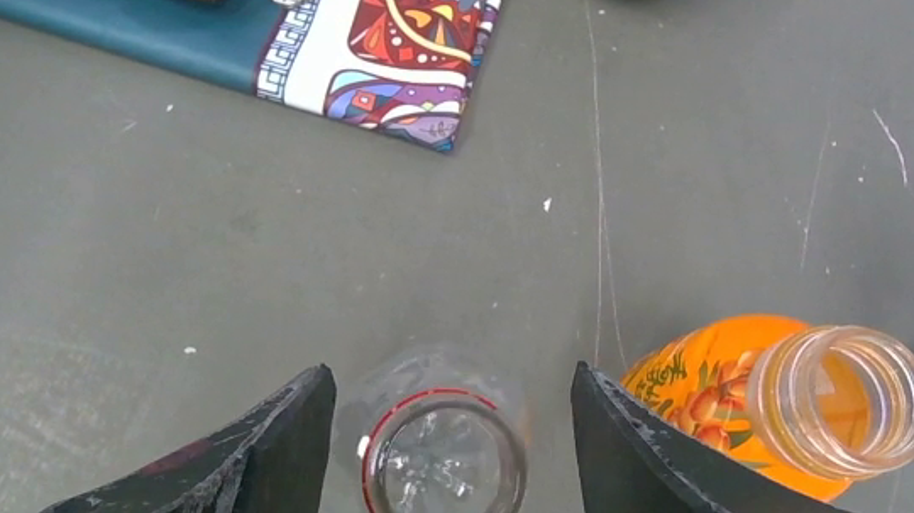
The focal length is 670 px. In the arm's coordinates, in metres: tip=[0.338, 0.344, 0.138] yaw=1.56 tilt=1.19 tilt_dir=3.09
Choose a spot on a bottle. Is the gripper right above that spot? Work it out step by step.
Bottle: pixel (821, 408)
Spot straight below the gripper: (426, 435)
Error right in the image ≈ 0.099 m
Error up in the image ≈ -0.002 m
Image right, in the arm's axes = (cos(yaw), sin(yaw)) = (cos(1.56), sin(1.56)) = (0.011, 1.000)
Image up, in the arm's axes = (-sin(yaw), cos(yaw)) = (-1.000, 0.011)
Move = error right × image right + error up × image up = 0.099 × (0.011, 1.000) + (-0.002) × (-1.000, 0.011) = (0.003, 0.099) m
Target = tip + move = (0.338, 0.344) + (0.003, 0.099) = (0.341, 0.443) m
Distance to move = √(0.003² + 0.099²) = 0.099 m
Lined up (within 0.02 m)? 0.099 ≥ 0.02, so no
